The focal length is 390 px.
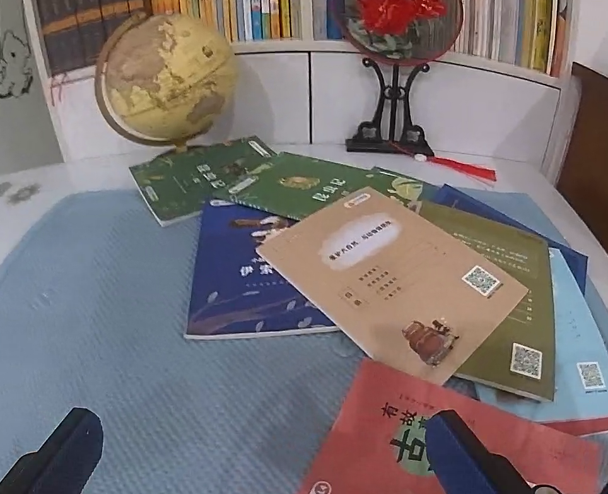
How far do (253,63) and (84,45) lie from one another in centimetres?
29.8

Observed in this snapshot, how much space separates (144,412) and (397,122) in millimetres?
559

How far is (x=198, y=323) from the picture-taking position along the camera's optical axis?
31.7cm

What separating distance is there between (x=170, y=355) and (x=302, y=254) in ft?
0.502

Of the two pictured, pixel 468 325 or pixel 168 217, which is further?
pixel 168 217

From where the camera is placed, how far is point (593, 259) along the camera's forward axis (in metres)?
0.423

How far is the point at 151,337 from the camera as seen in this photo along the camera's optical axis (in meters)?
0.309

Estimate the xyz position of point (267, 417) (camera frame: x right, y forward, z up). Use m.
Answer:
(-0.024, 0.254, -0.120)

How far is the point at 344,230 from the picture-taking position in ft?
1.264

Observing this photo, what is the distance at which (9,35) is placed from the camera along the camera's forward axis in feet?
4.564

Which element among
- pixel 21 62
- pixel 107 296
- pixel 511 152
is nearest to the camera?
pixel 107 296

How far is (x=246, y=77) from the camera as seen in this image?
0.583 meters

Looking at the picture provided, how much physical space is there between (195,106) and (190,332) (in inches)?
11.15

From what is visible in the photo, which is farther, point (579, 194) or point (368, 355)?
point (579, 194)

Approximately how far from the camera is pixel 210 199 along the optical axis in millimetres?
464

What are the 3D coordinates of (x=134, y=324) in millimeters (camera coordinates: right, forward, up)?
(-152, 320, -68)

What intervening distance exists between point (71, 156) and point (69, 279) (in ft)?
1.282

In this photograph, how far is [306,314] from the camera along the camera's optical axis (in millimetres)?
323

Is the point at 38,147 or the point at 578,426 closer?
the point at 578,426

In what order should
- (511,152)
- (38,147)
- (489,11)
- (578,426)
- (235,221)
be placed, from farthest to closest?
(38,147) → (511,152) → (489,11) → (235,221) → (578,426)

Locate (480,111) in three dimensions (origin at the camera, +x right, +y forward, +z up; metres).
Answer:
(0.312, 0.603, 0.243)

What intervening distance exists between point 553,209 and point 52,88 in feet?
2.835

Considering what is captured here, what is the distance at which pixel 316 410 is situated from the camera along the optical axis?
259mm
